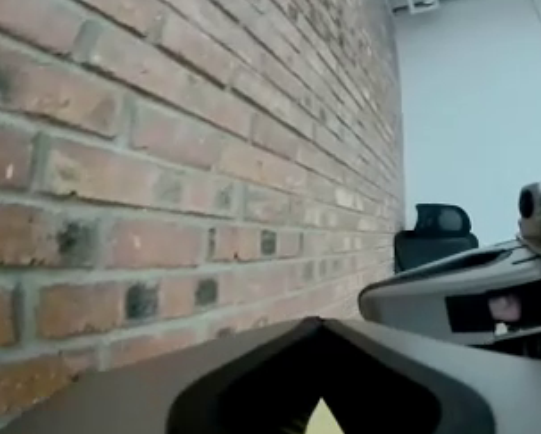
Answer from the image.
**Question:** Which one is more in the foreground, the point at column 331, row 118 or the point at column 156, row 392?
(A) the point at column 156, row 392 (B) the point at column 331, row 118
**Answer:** A

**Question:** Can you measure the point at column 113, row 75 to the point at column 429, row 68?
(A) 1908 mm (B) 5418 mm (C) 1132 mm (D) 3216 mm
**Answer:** A

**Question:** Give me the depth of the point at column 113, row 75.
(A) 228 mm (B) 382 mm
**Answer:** A

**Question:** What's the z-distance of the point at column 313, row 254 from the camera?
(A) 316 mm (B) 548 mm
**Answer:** B

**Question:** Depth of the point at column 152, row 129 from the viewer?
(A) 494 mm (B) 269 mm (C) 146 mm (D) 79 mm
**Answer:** B

